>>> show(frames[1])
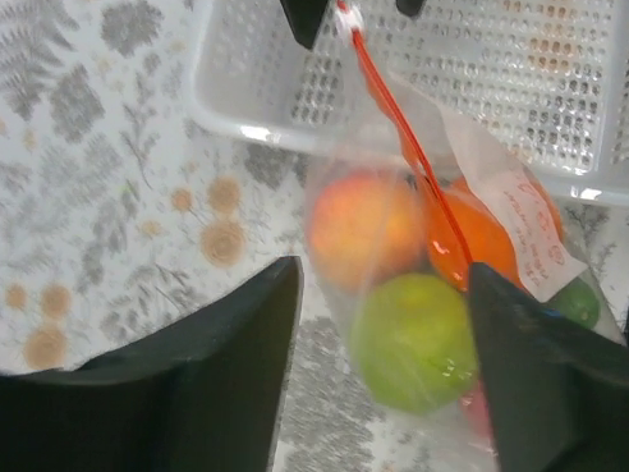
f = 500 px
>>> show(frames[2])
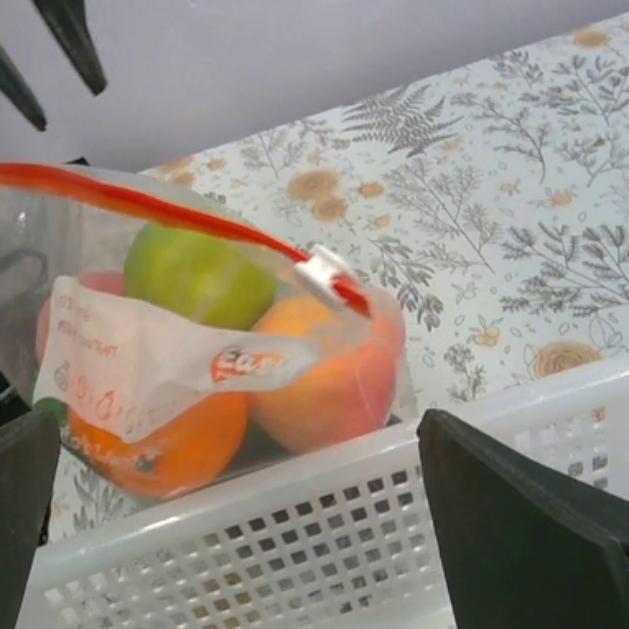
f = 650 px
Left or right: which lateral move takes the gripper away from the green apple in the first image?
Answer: Left.
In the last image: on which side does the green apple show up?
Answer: Left.
